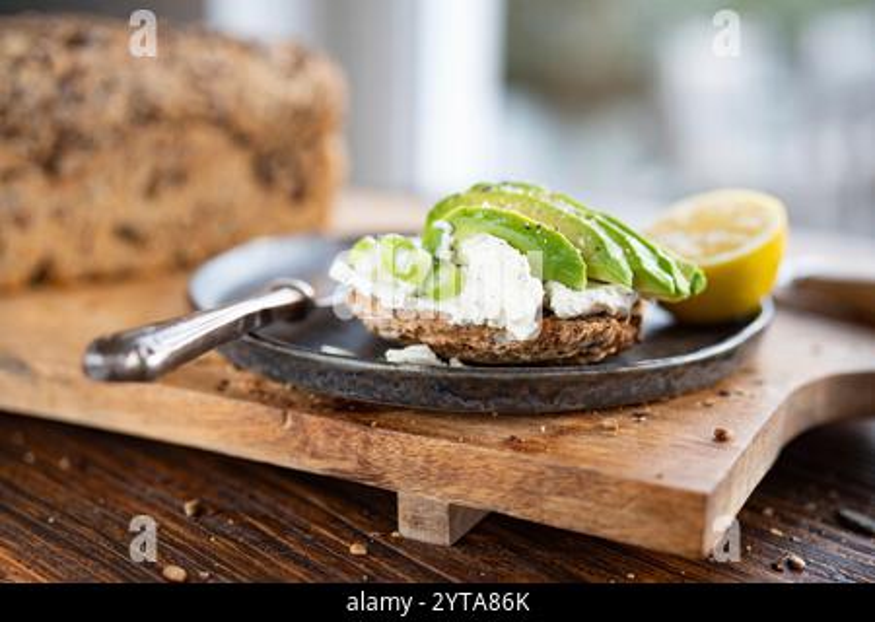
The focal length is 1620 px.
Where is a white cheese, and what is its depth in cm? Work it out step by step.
Pixel: (487, 288)
Edges: (331, 273), (630, 304)
Size in pixels = √((630 - 331)² + (304 - 273)²) = 301 px
True size ≈ 10.0 cm
Distance from the camera = focal length × true size / size in pixels = 1620 × 10.0 / 301 = 53.8 cm
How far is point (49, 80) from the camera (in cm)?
73.2
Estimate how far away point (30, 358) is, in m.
0.63
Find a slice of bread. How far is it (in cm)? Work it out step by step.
Pixel: (496, 343)
Edges: (356, 315), (632, 343)
Size in pixels = √((632 - 356)² + (343 - 315)²) = 277 px
True size ≈ 9.4 cm
Distance from the camera = focal length × true size / size in pixels = 1620 × 9.4 / 277 = 55.0 cm
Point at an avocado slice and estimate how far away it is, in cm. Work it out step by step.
Pixel: (555, 218)
Edges: (448, 197), (630, 267)
Size in pixels = √((630 - 448)² + (267 - 197)²) = 195 px
True size ≈ 6.6 cm
Distance from the camera = focal length × true size / size in pixels = 1620 × 6.6 / 195 = 54.8 cm
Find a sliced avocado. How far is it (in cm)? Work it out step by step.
Pixel: (634, 245)
Edges: (500, 183), (702, 286)
Size in pixels = √((702 - 500)² + (286 - 183)²) = 227 px
True size ≈ 7.8 cm
Distance from the camera = focal length × true size / size in pixels = 1620 × 7.8 / 227 = 55.7 cm
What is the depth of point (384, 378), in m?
0.55
